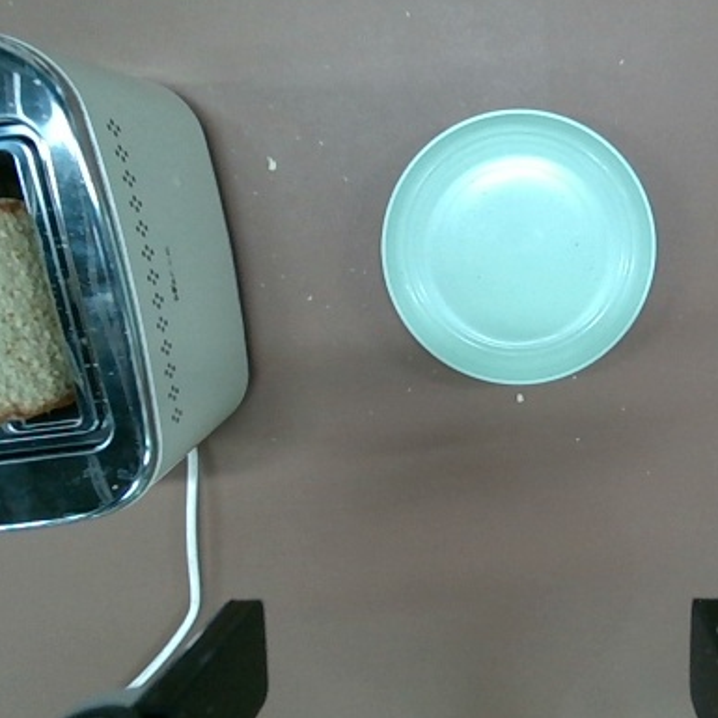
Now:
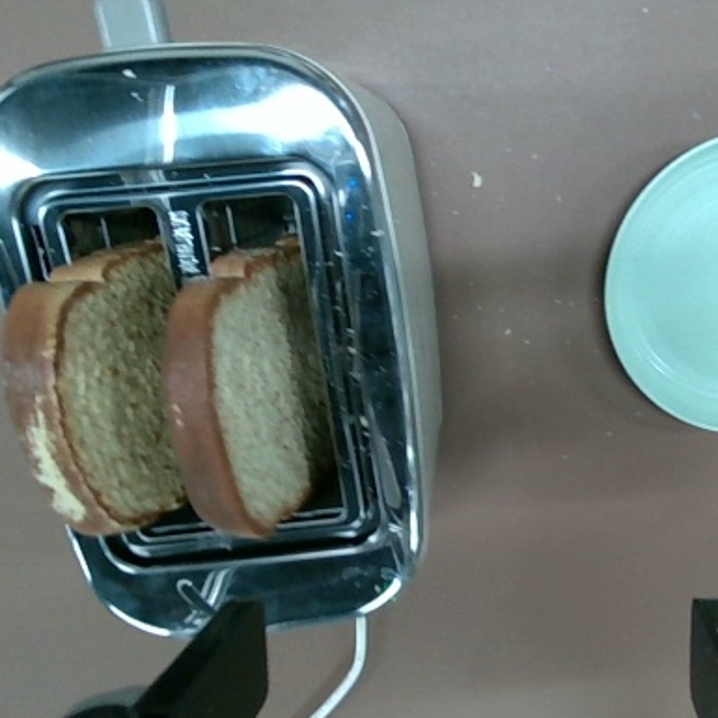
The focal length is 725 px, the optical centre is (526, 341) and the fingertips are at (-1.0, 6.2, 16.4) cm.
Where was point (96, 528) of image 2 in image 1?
out of view
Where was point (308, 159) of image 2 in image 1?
[22, 121]
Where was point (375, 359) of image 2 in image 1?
[92, 285]
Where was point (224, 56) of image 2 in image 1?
out of view
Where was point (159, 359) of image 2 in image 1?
out of view
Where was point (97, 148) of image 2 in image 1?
out of view
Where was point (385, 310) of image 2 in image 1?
[97, 244]
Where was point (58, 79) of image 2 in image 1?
out of view
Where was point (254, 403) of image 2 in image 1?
out of view
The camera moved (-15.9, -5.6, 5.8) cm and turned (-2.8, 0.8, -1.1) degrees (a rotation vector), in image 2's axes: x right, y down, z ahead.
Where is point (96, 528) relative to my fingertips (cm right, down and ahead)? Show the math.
Match in image 1: out of view, so can't triangulate
Depth ≈ 26.8 cm
Right of the camera ≈ -16.1 cm
Down from the camera ≈ 7.0 cm
From the fingertips = (right, down, depth) − fingertips = (-16.1, 7.0, 26.8) − (-1.0, 6.2, 16.4) = (-15.1, 0.8, 10.4) cm
Is that point where the fingertips would close? no
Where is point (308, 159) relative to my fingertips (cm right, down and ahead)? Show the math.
Match in image 1: (22, 121)
Lens distortion: small
Corrected for the turn = (22, 121) rotated by (2.8, -0.8, 1.1) degrees = (3, 69)
Disparity in x = 3 − 308 = -305 px
Pixels from centre = 3 − 526 = -523 px
Depth = (focal length × move right − pixels from centre × move ahead) ÷ disparity = (725 × (-15.9) − (-523) × 5.8) ÷ (-305) = (-11527.5 − (-3033.4)) ÷ (-305) = -8494.1 ÷ (-305) = 27.8 cm
Right of the camera = (x − centre x) × depth ÷ focal length = (308 − 526) × 27.8 ÷ 725 = -8.4 cm
Down from the camera = (y − centre y) × depth ÷ focal length = (159 − 341) × 27.8 ÷ 725 = -7.0 cm
From the fingertips = (right, down, depth) − fingertips = (-8.4, -7.0, 27.8) − (-1.0, 6.2, 16.4) = (-7.4, -13.2, 11.4) cm
Is that point where the fingertips would close? no
